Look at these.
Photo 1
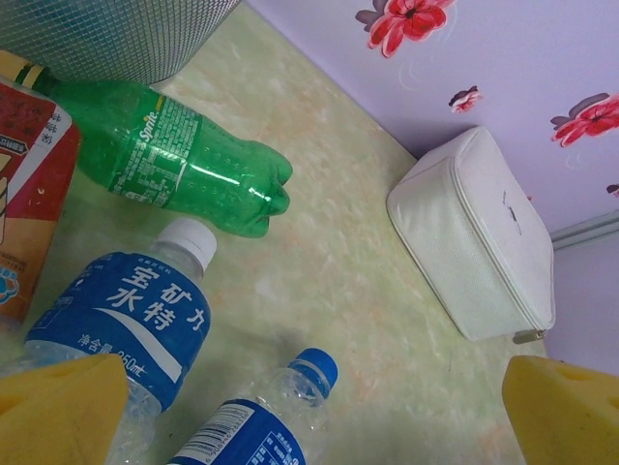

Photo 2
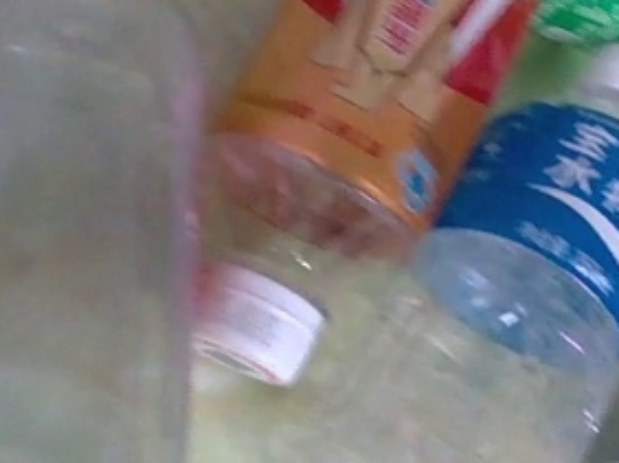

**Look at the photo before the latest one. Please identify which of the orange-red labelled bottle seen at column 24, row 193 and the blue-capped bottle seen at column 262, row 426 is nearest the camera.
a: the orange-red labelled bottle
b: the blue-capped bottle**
a: the orange-red labelled bottle

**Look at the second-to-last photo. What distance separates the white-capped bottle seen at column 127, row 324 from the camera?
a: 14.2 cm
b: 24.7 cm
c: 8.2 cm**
a: 14.2 cm

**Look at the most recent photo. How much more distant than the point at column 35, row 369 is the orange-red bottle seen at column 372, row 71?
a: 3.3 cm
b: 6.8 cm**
a: 3.3 cm

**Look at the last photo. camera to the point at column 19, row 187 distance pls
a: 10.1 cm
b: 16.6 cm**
b: 16.6 cm

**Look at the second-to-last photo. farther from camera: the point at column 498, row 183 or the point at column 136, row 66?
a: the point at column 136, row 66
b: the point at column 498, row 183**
b: the point at column 498, row 183

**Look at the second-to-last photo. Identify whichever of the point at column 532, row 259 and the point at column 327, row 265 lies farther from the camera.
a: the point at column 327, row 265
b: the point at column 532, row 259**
b: the point at column 532, row 259

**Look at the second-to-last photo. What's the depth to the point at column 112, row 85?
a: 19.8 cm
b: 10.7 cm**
a: 19.8 cm

